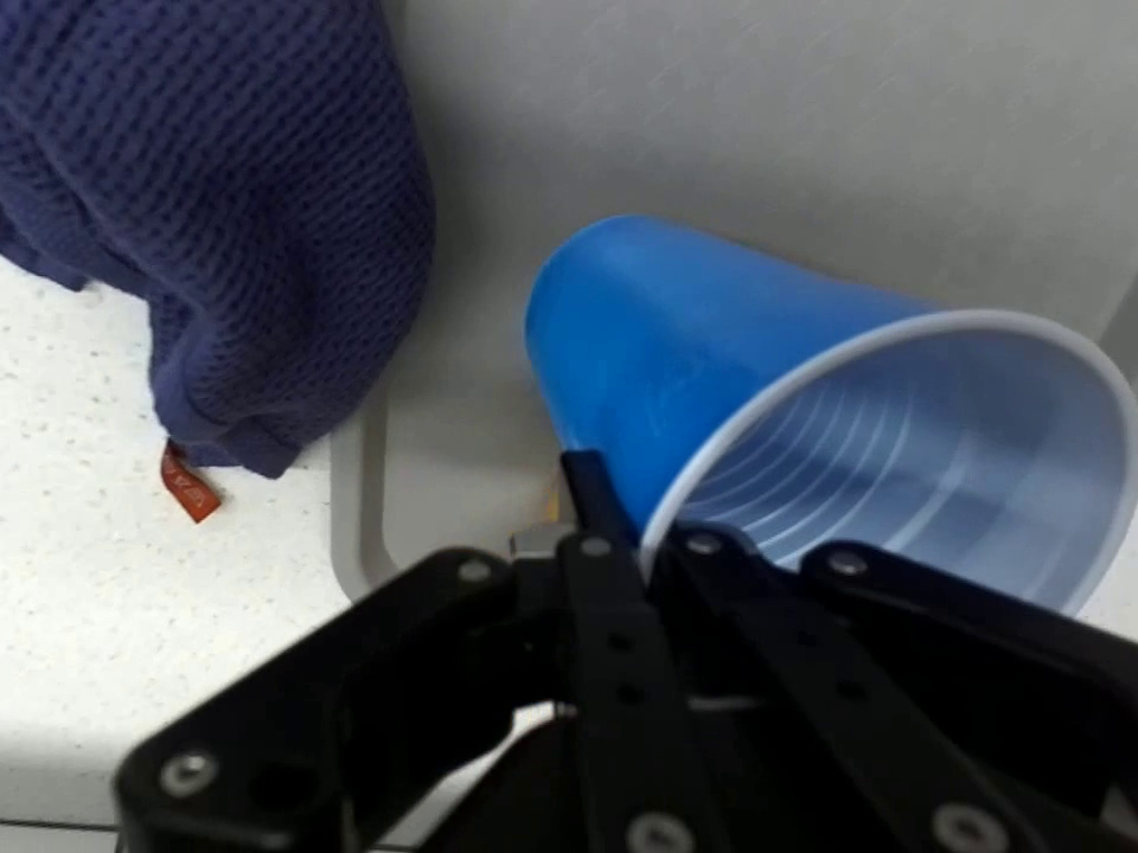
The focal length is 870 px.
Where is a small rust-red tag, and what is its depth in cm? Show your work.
Pixel: (191, 489)
Edges: (162, 454), (209, 513)
Size in the image = sqrt((209 - 162)^2 + (513 - 454)^2) = 75 px
Physical size: about 3.0 cm
Distance = focal length * physical size / size in the image = 870 * 3.0 / 75 = 34.8 cm
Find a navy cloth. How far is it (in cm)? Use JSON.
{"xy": [165, 143], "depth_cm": 18.2}
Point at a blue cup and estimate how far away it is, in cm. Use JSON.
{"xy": [960, 446], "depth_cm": 17.8}
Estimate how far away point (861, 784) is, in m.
0.07
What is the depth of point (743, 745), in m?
0.09
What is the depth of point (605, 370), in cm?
17.6
